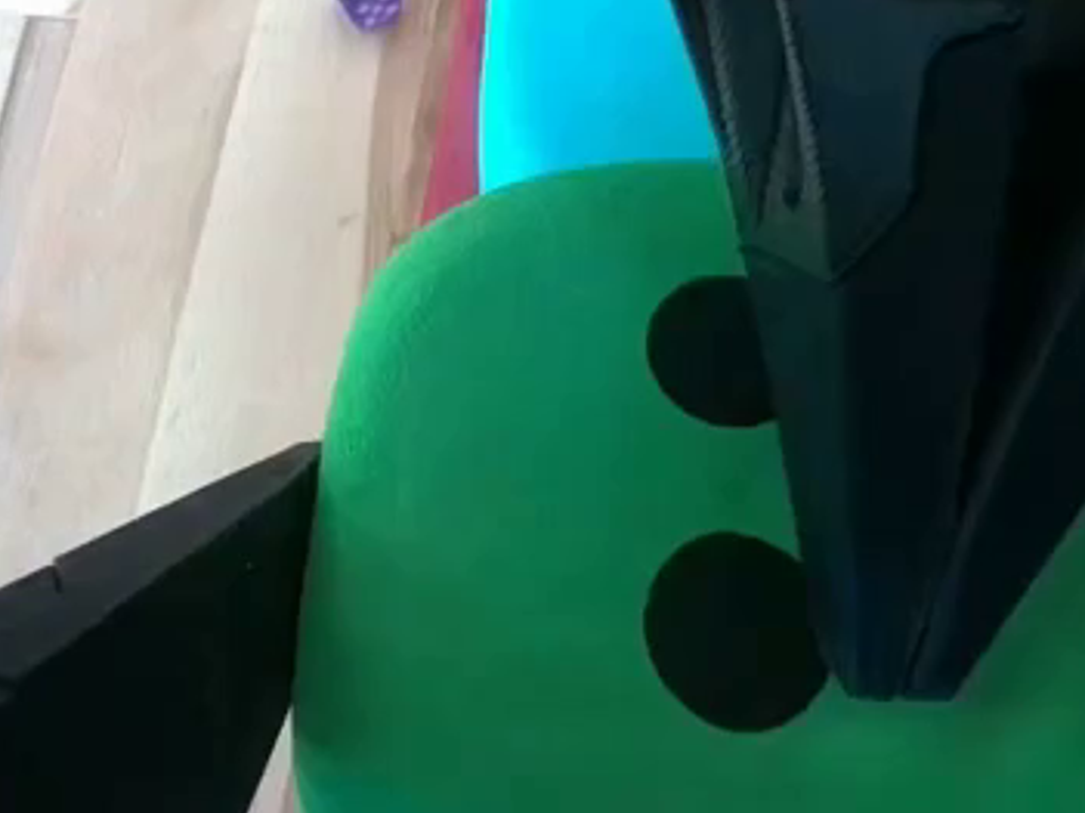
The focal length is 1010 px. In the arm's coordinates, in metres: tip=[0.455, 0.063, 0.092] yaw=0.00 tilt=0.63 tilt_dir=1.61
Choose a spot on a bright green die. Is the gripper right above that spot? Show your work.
Bright green die: at (703, 545)
Going straight down, the gripper lands at: (709, 476)
Error right in the picture ≈ -0.002 m
Error up in the picture ≈ -0.009 m
Picture right, in the arm's axes = (cos(yaw), sin(yaw)) = (cos(0.00), sin(0.00)) = (1.000, 0.000)
Picture up, in the arm's axes = (-sin(yaw), cos(yaw)) = (0.000, 1.000)
Move = error right × picture right + error up × picture up = -0.002 × (1.000, 0.000) + (-0.009) × (0.000, 1.000) = (-0.002, -0.009) m
Target = tip + move = (0.455, 0.063) + (-0.002, -0.009) = (0.453, 0.054) m
Distance to move = √((-0.002)² + (-0.009)²) = 0.009 m
Lined up (within 0.02 m)? 0.009 < 0.02, so yes
